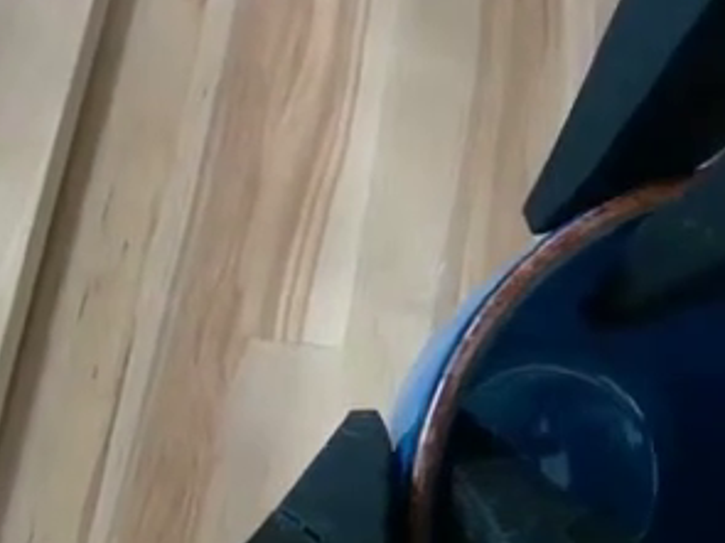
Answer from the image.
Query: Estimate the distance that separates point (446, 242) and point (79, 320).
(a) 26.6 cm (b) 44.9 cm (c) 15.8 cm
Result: (c)
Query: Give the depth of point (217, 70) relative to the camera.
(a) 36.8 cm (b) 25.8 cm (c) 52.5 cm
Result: (a)
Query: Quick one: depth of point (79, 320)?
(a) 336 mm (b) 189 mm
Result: (a)
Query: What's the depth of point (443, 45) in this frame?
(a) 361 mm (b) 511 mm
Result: (a)
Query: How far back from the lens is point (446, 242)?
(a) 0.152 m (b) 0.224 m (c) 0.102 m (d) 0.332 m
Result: (d)
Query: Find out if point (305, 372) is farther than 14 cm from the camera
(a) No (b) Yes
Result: (b)
